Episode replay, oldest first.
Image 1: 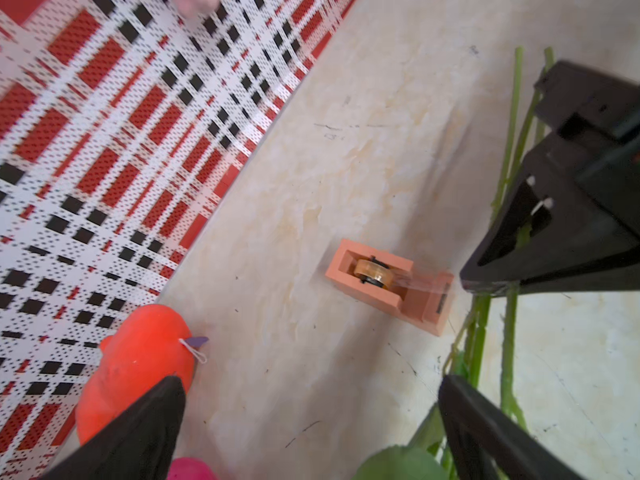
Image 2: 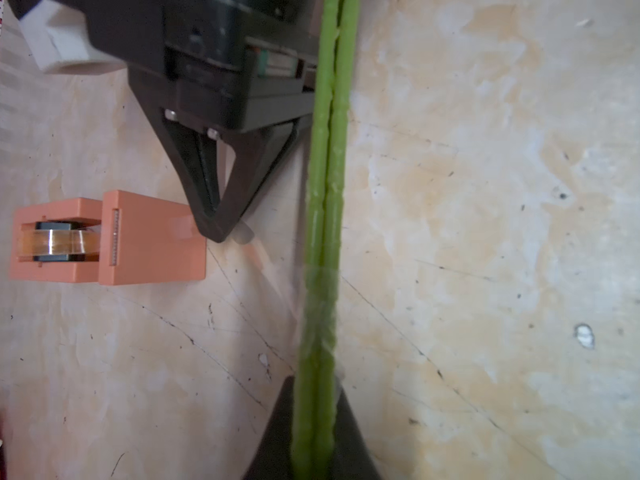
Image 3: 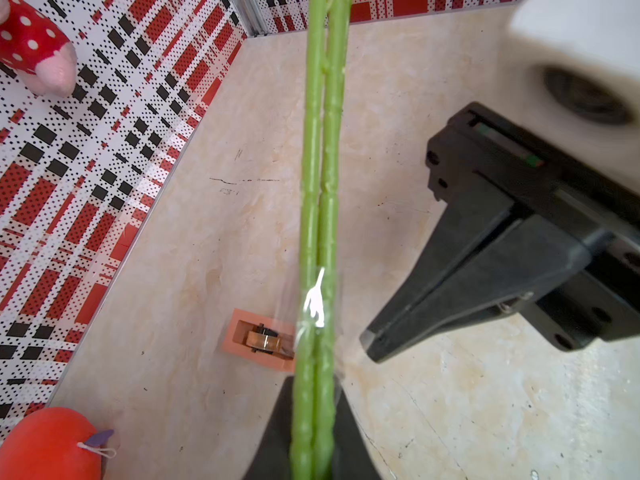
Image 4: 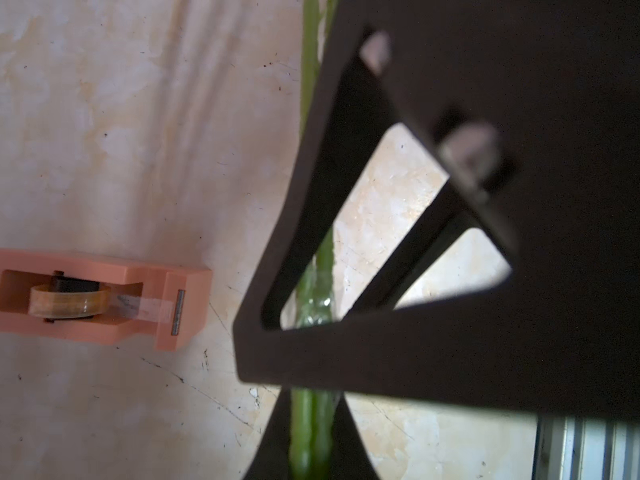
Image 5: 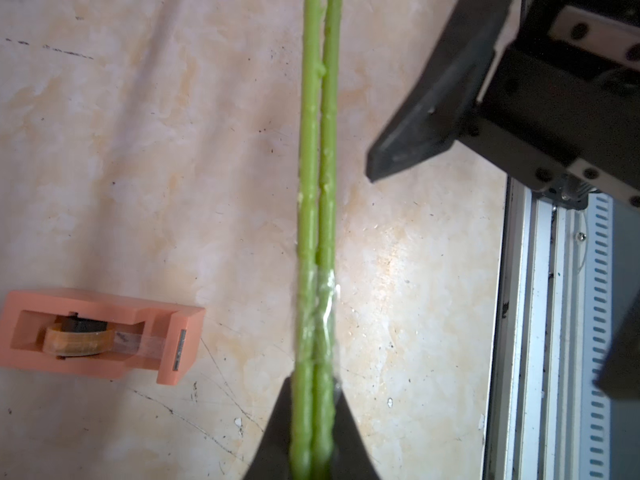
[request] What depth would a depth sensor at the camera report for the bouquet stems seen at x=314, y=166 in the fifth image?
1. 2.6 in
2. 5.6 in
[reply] 1. 2.6 in
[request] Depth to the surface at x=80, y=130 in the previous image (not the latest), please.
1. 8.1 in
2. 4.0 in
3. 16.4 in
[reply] 1. 8.1 in
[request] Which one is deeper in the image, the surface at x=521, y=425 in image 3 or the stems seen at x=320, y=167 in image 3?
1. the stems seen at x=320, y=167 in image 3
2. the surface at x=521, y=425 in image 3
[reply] 2. the surface at x=521, y=425 in image 3
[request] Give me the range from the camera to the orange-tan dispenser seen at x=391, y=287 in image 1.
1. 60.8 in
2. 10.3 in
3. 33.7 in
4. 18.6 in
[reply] 2. 10.3 in
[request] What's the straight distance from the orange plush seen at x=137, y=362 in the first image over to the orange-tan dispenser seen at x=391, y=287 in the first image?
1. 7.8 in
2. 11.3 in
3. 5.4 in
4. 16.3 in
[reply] 2. 11.3 in
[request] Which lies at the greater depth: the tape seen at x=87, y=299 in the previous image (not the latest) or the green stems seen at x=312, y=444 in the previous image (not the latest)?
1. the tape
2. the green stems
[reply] 1. the tape
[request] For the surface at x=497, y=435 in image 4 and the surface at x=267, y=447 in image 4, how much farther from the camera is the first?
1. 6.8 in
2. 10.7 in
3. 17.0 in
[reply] 1. 6.8 in
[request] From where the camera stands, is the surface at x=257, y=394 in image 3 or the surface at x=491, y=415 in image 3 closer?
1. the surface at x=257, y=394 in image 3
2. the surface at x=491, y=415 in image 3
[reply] 2. the surface at x=491, y=415 in image 3
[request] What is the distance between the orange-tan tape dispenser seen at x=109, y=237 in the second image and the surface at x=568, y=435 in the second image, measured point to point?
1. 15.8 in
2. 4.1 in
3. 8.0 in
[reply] 3. 8.0 in
